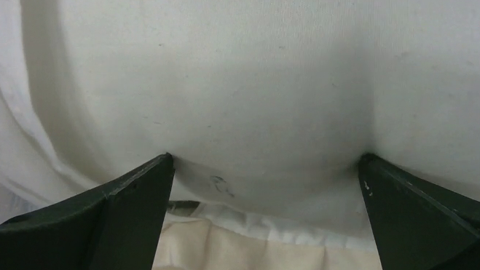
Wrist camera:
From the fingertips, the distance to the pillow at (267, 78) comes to 0.047 m.
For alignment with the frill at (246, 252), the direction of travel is left.
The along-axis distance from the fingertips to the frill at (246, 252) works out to 0.007 m.
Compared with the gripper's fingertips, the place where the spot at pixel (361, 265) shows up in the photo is lower.
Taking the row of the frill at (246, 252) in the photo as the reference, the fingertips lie above it.
